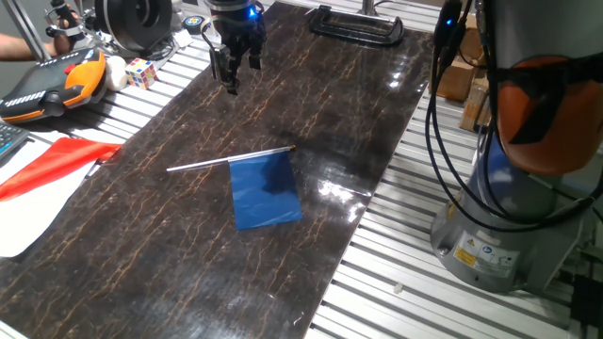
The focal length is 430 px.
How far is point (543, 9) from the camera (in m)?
0.43
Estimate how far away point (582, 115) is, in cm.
44.6
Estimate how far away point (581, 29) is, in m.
0.42
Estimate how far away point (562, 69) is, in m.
0.44
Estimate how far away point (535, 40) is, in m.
0.45
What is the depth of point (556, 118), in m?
0.46
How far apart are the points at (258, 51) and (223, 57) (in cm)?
12.3
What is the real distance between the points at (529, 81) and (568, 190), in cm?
13.6
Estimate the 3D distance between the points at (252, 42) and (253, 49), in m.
0.04
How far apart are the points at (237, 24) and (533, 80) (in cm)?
44.6
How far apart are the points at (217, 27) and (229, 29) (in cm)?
2.5
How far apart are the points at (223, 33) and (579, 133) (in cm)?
52.8
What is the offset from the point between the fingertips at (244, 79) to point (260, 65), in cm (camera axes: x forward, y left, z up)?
1.6, -2.9, 3.1
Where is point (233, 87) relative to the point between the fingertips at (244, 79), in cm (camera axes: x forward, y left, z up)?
-4.4, 1.5, -2.3
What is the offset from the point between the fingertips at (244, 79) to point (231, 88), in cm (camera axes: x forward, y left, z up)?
-4.4, 1.8, -2.6
